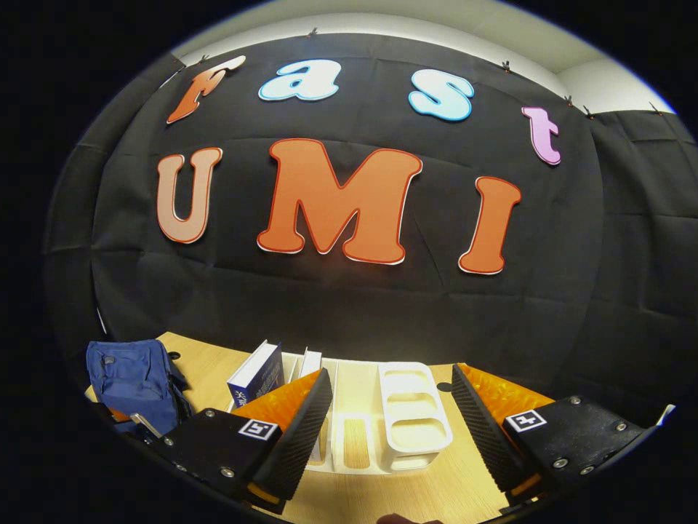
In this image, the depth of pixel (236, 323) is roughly 609 mm.
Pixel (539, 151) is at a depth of 454 mm.
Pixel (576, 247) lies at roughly 503 mm from the camera.
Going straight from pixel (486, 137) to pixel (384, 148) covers 286 mm.
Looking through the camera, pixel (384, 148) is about 472 mm away.
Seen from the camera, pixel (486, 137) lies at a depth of 457 mm.
